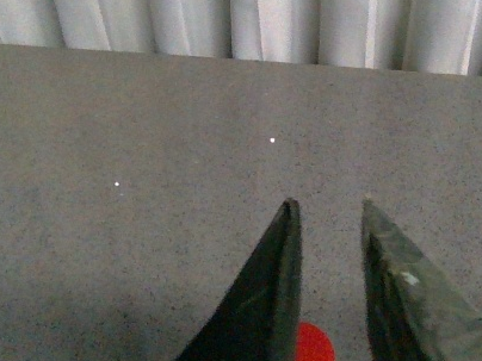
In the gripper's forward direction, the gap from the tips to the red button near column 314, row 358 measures seventy millimetres.
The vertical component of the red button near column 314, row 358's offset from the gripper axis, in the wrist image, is one hundred sixty millimetres down.
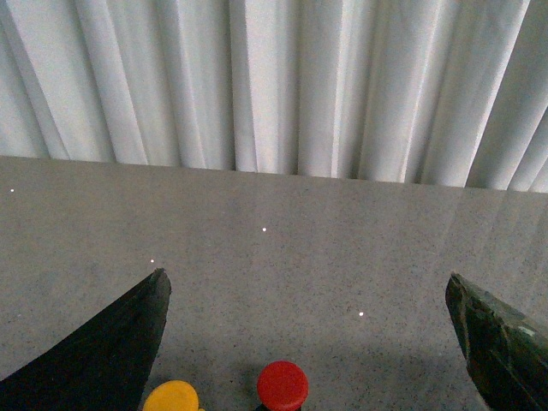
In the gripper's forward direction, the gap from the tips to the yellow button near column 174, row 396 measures sixty-three millimetres.
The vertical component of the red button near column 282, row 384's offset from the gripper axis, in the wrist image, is one hundred sixty-one millimetres down.
